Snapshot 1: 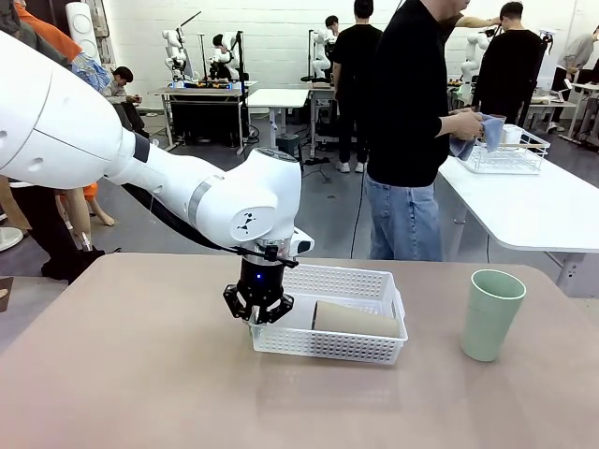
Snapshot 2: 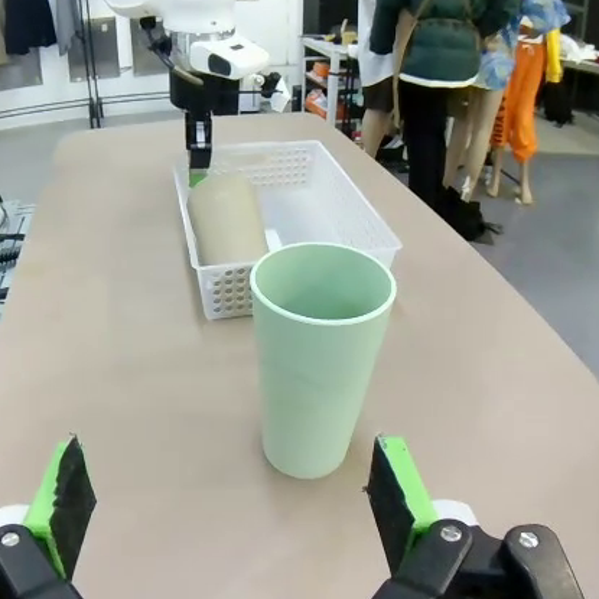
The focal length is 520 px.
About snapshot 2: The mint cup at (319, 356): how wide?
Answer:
The breadth of the mint cup at (319, 356) is about 72mm.
